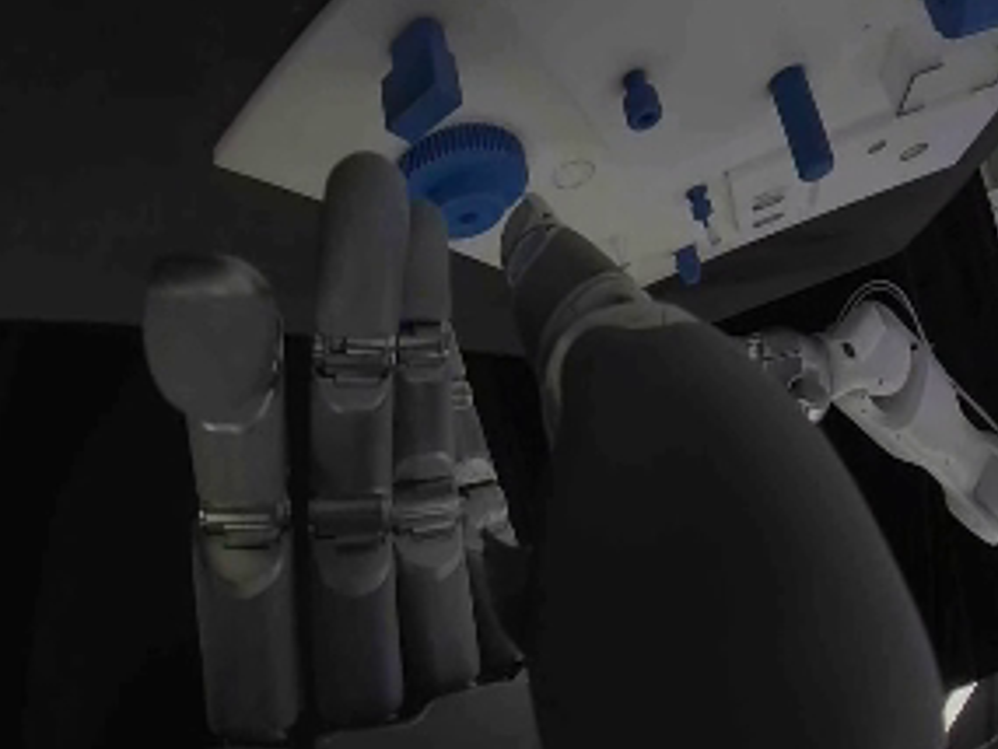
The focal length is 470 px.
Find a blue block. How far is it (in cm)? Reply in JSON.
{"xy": [418, 89], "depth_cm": 12.1}
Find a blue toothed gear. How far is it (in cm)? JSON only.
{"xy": [477, 173], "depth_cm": 18.4}
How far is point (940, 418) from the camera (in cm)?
48.9
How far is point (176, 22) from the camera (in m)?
0.093
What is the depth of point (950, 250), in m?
1.146
